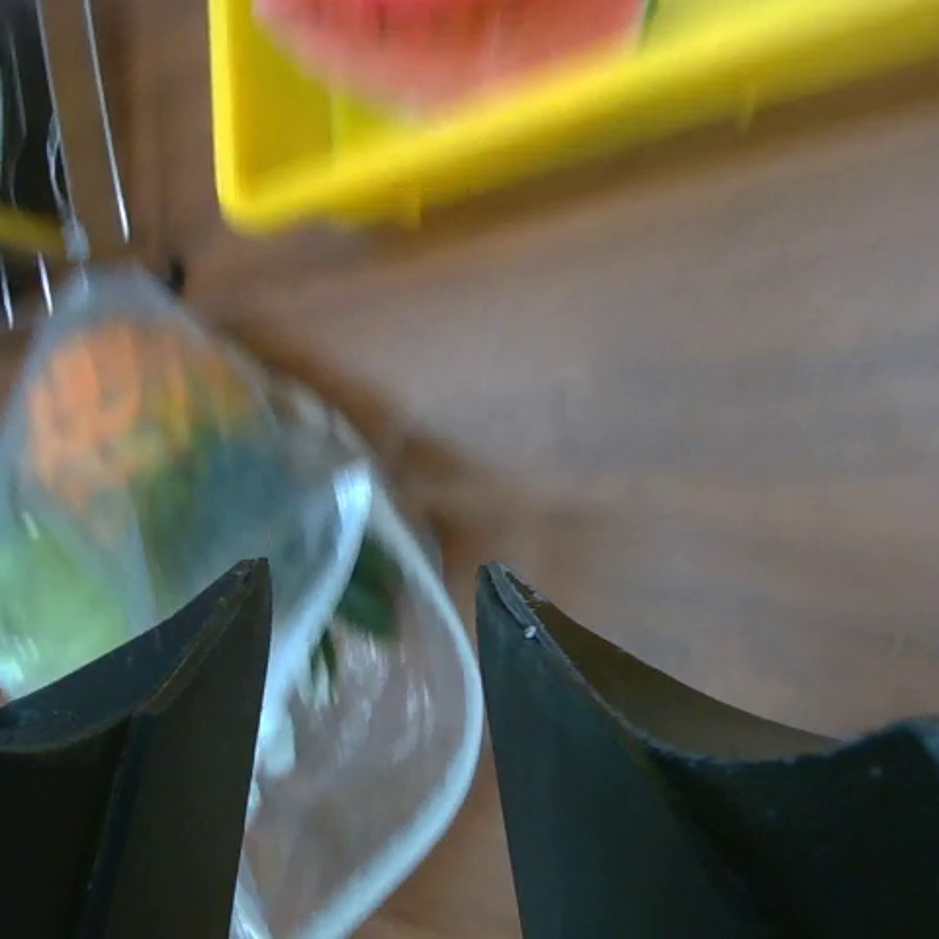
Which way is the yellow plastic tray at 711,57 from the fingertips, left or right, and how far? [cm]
Right 9 cm
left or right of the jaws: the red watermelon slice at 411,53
Right
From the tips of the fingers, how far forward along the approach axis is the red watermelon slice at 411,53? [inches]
8 in
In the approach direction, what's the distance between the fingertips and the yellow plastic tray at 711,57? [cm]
13 cm
